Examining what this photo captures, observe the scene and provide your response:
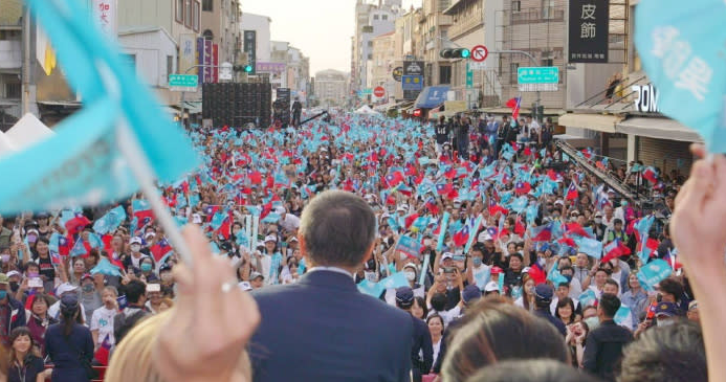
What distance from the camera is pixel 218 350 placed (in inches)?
64.2

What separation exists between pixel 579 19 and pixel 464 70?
132ft

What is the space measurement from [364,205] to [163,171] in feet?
6.30

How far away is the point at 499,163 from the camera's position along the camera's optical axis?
28.8 metres

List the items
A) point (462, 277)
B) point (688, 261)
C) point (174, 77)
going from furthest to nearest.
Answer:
point (174, 77)
point (462, 277)
point (688, 261)

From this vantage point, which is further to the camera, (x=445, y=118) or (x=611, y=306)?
(x=445, y=118)

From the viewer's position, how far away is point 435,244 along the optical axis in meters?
14.3

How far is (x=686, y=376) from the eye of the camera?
2823mm

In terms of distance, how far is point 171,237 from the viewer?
5.32 feet

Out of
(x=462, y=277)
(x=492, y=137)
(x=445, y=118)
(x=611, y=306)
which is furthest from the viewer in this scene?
(x=445, y=118)

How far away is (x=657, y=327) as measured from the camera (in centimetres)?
309

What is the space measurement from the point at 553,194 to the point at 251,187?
594 cm

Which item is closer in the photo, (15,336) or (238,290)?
(238,290)

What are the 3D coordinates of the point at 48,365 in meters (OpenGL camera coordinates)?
(-2.39, -1.33, -8.39)

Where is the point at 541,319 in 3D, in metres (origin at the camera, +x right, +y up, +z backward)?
(0.43, -0.31, -2.67)

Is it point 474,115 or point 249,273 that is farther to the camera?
point 474,115

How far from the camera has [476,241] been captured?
588 inches

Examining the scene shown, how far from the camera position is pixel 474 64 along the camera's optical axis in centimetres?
6101

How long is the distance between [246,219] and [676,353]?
40.8 ft

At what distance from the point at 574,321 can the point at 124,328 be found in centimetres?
360

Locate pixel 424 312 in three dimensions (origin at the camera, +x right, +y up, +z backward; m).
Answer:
(0.54, -1.06, -9.64)

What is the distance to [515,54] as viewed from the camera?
5797 cm

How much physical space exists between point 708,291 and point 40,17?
1291mm
